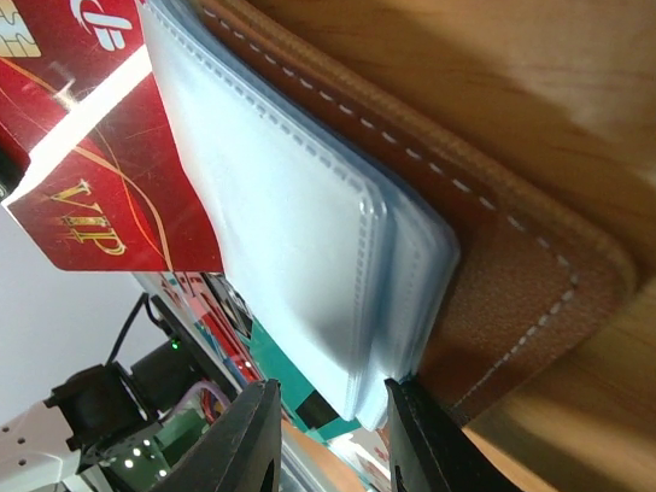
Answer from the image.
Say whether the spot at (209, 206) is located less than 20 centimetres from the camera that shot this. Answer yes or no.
Yes.
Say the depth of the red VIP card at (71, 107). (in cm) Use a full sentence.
Measured from the camera, the red VIP card at (71, 107) is 9.5 centimetres away.
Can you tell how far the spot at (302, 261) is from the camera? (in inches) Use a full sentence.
The estimated depth of the spot at (302, 261) from the camera is 3.1 inches.
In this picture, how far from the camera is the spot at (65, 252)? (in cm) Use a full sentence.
The estimated depth of the spot at (65, 252) from the camera is 13.4 centimetres.
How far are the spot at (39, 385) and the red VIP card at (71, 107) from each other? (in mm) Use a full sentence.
The vector from the spot at (39, 385) to the red VIP card at (71, 107) has a length of 826 millimetres.
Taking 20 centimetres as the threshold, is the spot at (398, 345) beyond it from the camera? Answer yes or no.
No.
